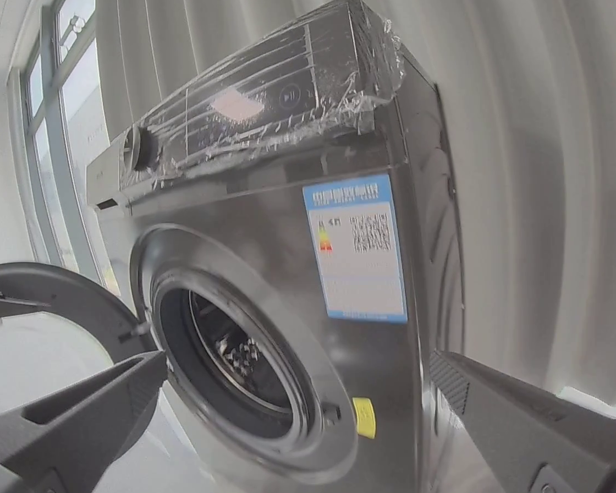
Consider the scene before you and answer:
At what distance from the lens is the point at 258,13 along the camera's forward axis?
60.0cm

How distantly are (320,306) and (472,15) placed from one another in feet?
2.055

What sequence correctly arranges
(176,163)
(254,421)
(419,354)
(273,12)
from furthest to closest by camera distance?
(273,12), (254,421), (176,163), (419,354)

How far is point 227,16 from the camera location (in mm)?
651

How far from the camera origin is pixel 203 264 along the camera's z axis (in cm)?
32.2

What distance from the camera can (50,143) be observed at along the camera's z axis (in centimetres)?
185.1

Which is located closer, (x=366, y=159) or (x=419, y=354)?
(x=366, y=159)

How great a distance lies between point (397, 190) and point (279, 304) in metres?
0.155

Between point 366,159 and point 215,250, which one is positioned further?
point 215,250

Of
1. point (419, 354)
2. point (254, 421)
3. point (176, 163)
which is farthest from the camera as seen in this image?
point (254, 421)

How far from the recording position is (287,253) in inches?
9.37

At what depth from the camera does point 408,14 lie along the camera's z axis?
1.483 feet

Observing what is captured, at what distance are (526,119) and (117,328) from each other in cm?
86.1

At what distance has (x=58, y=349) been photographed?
1.204ft

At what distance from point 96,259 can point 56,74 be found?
68.82 inches

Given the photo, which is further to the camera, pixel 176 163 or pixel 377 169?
pixel 176 163

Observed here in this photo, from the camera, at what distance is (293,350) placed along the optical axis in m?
0.289

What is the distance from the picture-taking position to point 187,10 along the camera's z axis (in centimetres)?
64.8

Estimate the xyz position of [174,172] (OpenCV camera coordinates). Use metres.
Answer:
(-0.140, -0.075, 0.272)

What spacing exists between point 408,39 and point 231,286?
1.924 feet

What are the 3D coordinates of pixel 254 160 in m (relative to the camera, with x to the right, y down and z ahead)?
(-0.043, -0.069, 0.219)

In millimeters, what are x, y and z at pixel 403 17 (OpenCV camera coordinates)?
(209, -476, 472)

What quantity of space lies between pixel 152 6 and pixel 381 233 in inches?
44.28
